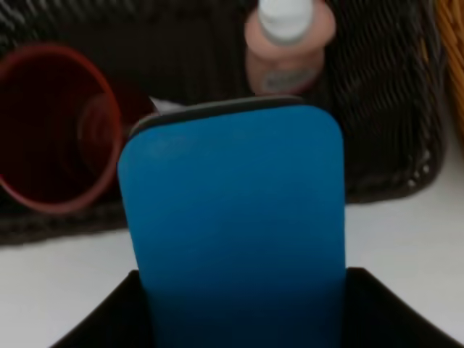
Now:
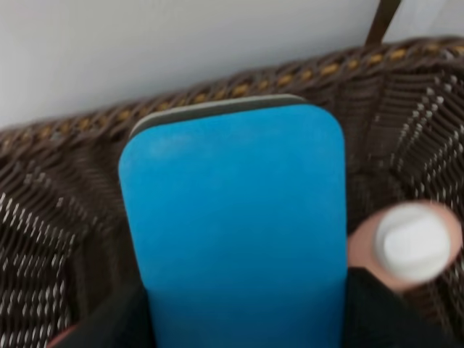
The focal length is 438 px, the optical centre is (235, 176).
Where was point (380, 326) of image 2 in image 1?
on the gripper
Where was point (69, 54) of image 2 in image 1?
out of view
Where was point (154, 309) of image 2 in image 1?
on the gripper
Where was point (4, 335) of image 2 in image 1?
out of view
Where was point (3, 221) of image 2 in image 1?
out of view
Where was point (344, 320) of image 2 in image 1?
on the gripper
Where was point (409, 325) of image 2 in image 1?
on the gripper
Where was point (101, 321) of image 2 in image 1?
on the gripper
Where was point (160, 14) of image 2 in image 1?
out of view
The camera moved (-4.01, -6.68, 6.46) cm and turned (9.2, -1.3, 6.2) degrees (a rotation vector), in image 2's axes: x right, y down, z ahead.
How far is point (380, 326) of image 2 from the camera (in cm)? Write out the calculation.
Same point in image 1: it moves with the camera, so can't triangulate
Depth by eye ≈ 9.4 cm
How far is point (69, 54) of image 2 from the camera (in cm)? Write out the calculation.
Same point in image 1: out of view, so can't triangulate
Depth by eye ≈ 25.9 cm
